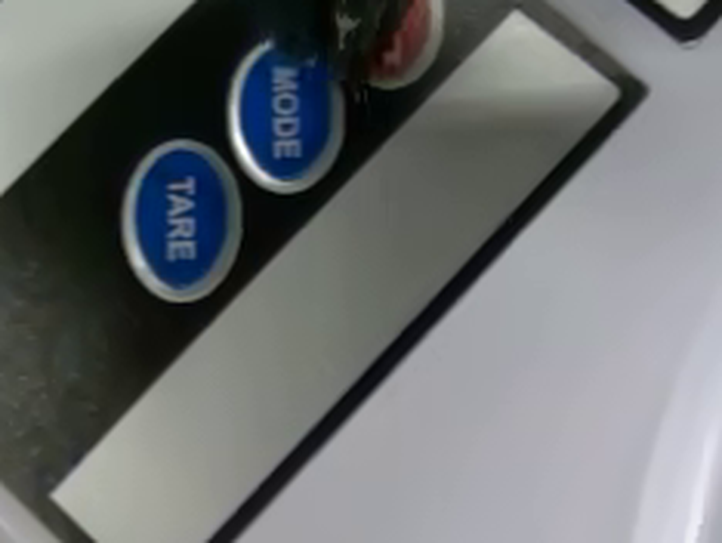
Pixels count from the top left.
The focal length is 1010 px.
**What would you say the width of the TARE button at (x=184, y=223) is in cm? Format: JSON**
{"estimate_cm": 1.1}

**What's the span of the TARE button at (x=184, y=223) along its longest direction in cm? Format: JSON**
{"estimate_cm": 1.6}

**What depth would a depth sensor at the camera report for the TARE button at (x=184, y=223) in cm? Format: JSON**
{"estimate_cm": 9.5}

